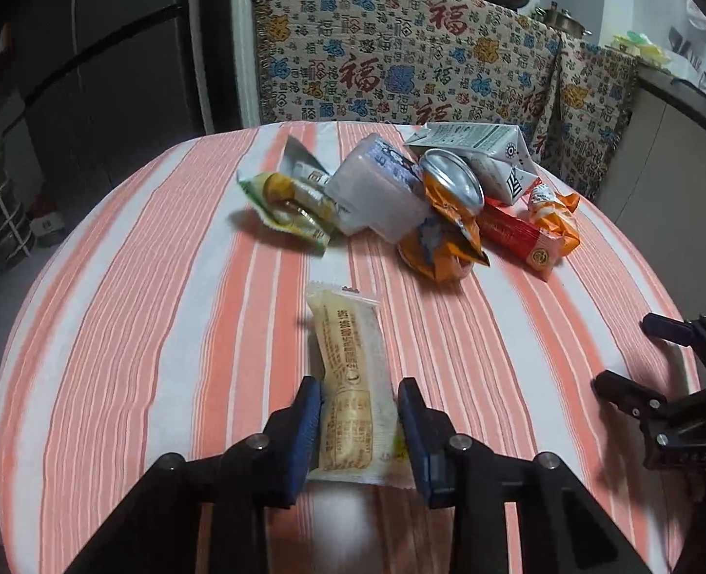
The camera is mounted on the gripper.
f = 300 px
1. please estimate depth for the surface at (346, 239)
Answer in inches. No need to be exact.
8 in
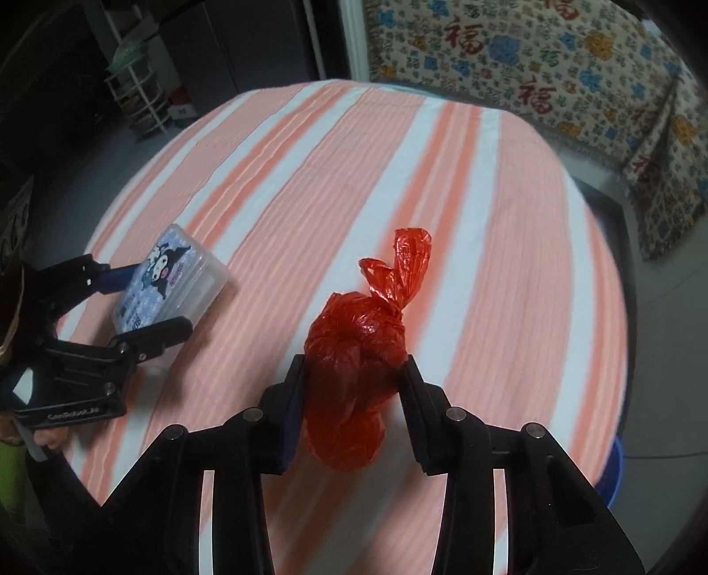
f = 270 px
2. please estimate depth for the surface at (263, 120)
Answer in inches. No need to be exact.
12 in
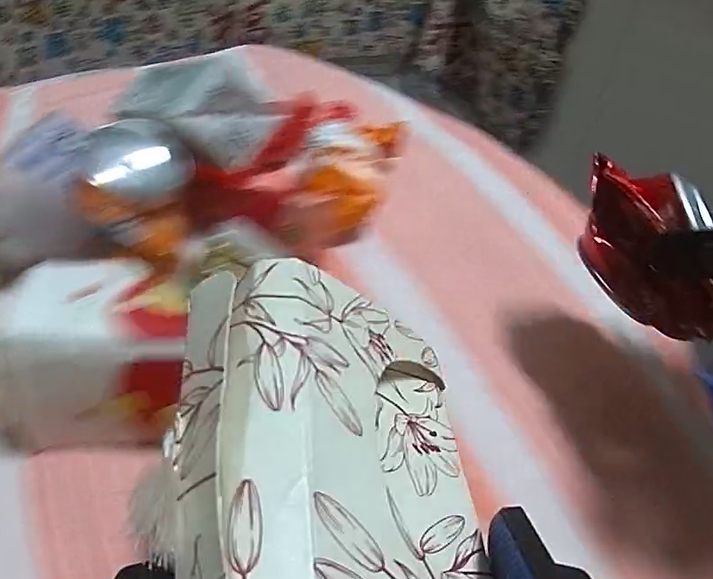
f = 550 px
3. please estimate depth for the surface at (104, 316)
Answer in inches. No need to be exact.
7 in
